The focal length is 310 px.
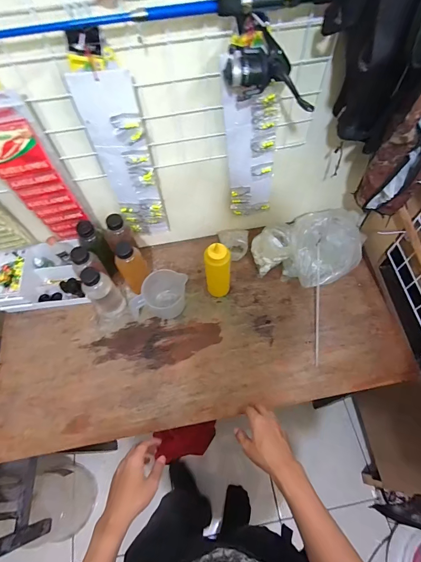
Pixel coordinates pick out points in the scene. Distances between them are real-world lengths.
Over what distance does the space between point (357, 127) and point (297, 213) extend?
332 mm

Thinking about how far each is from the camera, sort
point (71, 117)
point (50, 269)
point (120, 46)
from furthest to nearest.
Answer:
point (50, 269) → point (71, 117) → point (120, 46)

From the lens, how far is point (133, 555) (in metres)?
0.65

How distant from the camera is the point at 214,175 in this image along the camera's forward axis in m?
0.73

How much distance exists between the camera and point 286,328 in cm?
78.8

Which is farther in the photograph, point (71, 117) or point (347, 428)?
point (347, 428)

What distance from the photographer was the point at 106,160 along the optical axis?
61.8cm

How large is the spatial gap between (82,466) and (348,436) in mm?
1090

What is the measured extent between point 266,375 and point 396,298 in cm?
46.8

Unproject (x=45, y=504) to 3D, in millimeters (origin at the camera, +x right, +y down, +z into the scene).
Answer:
(-607, 821, 1159)

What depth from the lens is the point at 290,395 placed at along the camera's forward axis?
2.442 feet

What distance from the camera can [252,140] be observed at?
631 millimetres

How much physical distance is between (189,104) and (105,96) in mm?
151

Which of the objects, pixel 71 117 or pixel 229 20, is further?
pixel 71 117

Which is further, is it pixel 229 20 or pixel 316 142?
pixel 316 142

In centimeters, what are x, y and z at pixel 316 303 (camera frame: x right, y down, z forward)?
(26.8, 5.6, 78.9)

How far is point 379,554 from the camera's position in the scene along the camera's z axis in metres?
1.13

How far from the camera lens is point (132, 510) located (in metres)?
0.50

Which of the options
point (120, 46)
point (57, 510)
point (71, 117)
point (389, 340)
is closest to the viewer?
point (120, 46)

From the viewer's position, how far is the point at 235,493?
48.21 inches

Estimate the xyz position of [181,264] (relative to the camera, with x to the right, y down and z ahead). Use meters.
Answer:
(-0.083, -0.047, 0.888)

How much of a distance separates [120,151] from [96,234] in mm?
235

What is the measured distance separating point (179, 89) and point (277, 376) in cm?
63.8
